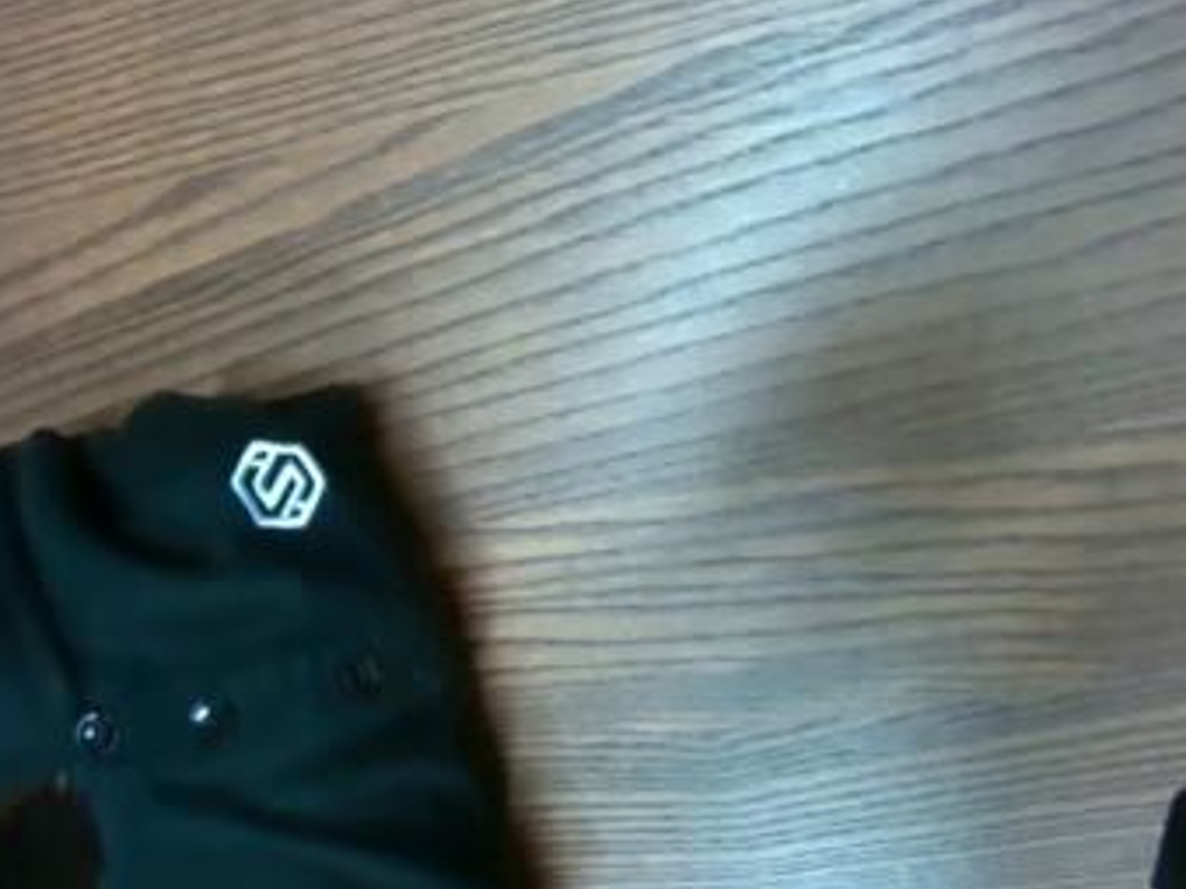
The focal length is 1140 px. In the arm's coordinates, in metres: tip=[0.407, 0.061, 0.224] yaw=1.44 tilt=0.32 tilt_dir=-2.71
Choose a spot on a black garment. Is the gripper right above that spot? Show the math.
Black garment: at (134, 617)
Going straight down, the gripper lands at: (773, 415)
Gap right in the picture ≈ -0.164 m
Gap up in the picture ≈ -0.051 m
Picture right, in the arm's axes = (cos(yaw), sin(yaw)) = (cos(1.44), sin(1.44)) = (0.130, 0.991)
Picture up, in the arm's axes = (-sin(yaw), cos(yaw)) = (-0.991, 0.130)
Move = gap right × picture right + gap up × picture up = -0.164 × (0.130, 0.991) + (-0.051) × (-0.991, 0.130) = (0.029, -0.169) m
Target = tip + move = (0.407, 0.061) + (0.029, -0.169) = (0.436, -0.108) m
Length of the move = √(0.029² + (-0.169)²) = 0.171 m
Lined up (within 0.02 m)? 0.171 ≥ 0.02, so no
